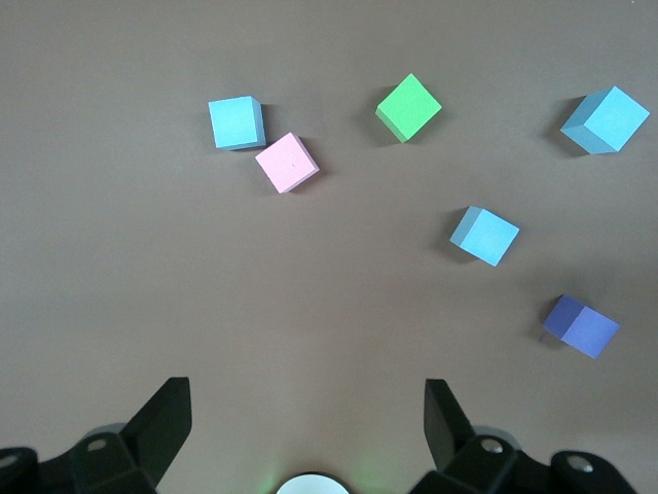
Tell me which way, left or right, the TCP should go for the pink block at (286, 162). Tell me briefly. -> The pink block at (286, 162) lies to the gripper's left.
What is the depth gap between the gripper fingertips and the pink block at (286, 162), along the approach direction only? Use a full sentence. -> The pink block at (286, 162) lies ahead of the gripper tips, along the gripper axis, by 395 millimetres.
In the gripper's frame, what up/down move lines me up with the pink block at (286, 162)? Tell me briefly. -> Shift 150 millimetres up.
